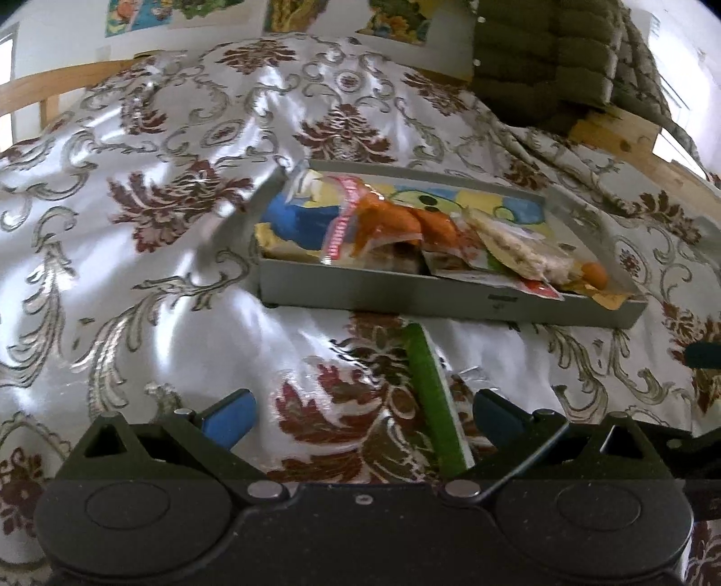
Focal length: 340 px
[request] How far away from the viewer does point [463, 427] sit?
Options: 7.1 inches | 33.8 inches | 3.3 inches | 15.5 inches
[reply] 7.1 inches
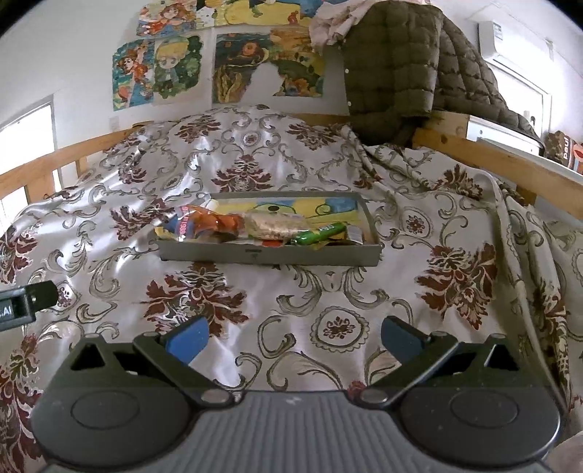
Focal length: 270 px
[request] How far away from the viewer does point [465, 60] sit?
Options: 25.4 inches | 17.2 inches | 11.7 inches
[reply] 25.4 inches
